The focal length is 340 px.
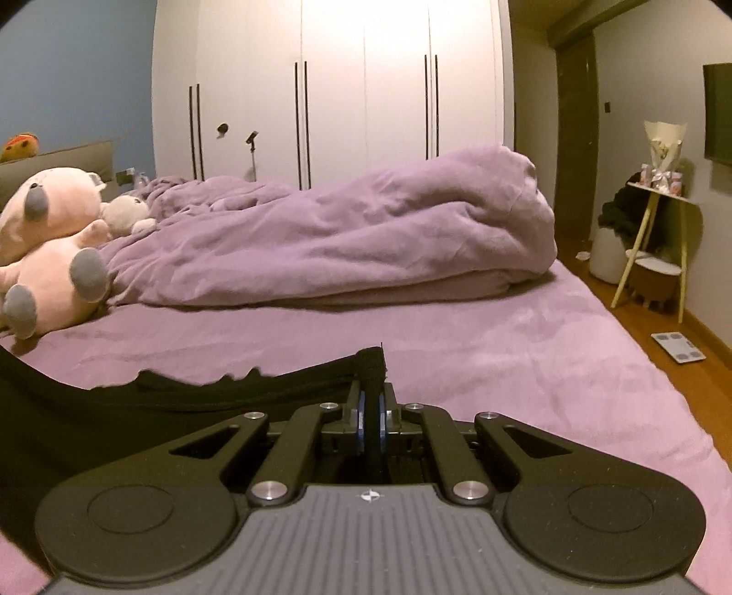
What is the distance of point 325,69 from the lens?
1709mm

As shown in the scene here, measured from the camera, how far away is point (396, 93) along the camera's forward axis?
5.724 feet

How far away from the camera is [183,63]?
1687mm

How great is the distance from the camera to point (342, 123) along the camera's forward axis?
186.4 cm

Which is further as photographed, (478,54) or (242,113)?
(242,113)

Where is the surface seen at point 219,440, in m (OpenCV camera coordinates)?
(-0.038, 0.033, 0.076)

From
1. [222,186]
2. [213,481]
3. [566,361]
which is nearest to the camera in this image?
[213,481]

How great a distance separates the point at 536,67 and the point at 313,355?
3999 mm

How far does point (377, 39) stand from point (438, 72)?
1.415ft

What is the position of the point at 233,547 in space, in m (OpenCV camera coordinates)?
(-0.021, 0.037, 0.040)

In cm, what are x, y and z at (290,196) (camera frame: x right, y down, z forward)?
(-18.5, -26.7, 76.6)

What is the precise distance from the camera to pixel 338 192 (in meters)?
0.716

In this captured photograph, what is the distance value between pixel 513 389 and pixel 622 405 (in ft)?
0.458

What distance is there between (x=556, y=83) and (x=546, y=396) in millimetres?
4030

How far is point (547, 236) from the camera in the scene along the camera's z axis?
563 mm

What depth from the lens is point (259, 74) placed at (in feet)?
5.699

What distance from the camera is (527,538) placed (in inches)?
1.61

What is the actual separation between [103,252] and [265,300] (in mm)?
507

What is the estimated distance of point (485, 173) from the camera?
1.765ft

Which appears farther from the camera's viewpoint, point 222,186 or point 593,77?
point 593,77

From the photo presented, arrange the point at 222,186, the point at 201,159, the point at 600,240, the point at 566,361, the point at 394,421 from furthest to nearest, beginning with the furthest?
the point at 201,159 → the point at 600,240 → the point at 222,186 → the point at 566,361 → the point at 394,421

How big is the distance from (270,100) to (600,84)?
8.869 ft

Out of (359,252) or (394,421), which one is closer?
(394,421)
